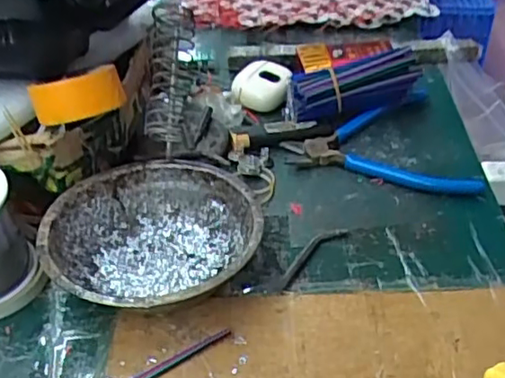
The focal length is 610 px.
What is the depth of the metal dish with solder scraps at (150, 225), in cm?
37.3
